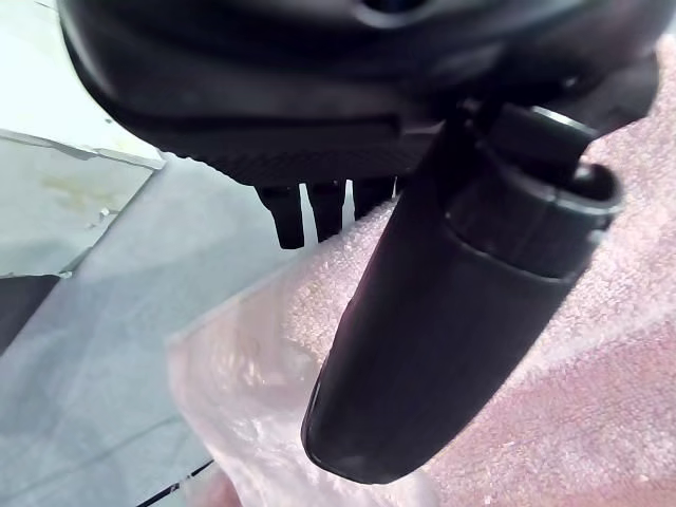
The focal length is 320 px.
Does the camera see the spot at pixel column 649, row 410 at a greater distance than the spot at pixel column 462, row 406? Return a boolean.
true
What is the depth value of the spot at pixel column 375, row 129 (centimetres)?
5.5
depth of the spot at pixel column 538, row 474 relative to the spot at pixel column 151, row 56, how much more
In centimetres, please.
9.6
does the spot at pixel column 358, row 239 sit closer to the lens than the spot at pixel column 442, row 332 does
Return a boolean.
false
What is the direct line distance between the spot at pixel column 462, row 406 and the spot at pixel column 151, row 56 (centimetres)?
7.8
